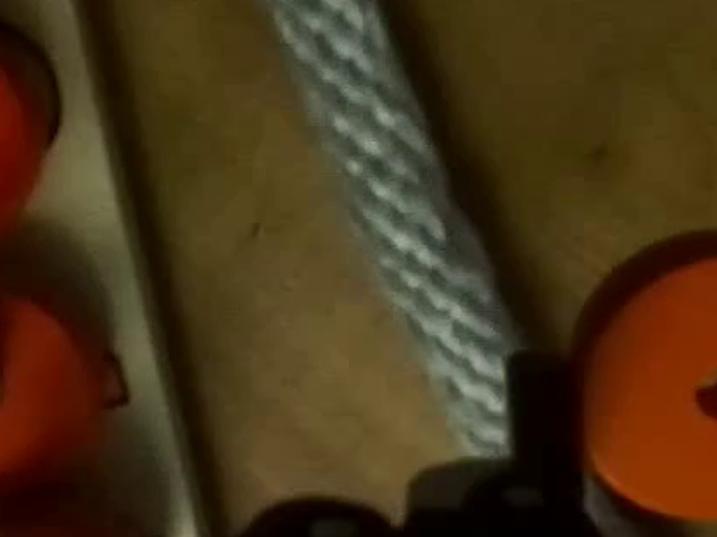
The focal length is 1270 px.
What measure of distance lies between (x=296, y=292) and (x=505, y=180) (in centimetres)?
4.2

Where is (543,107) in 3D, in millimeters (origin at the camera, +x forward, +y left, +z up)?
(220, -32, 28)

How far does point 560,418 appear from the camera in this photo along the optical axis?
0.14 metres

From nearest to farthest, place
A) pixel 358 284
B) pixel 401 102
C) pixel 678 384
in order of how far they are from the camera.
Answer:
pixel 678 384 → pixel 401 102 → pixel 358 284

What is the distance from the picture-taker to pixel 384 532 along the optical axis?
12.2cm

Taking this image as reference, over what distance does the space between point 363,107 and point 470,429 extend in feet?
0.20

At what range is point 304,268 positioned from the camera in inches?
8.95

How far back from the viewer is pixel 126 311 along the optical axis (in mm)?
215

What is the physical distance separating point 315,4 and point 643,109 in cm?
6.1

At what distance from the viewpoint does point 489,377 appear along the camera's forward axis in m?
0.22

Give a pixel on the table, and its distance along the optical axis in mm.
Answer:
(648,42), 216 mm

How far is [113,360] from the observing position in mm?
216

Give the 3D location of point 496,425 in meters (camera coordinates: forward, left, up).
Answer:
(0.221, -0.024, -0.028)

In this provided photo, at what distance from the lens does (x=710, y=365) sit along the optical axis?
150mm

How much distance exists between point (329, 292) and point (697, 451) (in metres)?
0.09

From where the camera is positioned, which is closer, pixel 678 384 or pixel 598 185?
pixel 678 384

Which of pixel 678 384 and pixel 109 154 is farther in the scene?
pixel 109 154

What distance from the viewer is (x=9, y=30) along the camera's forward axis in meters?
0.20
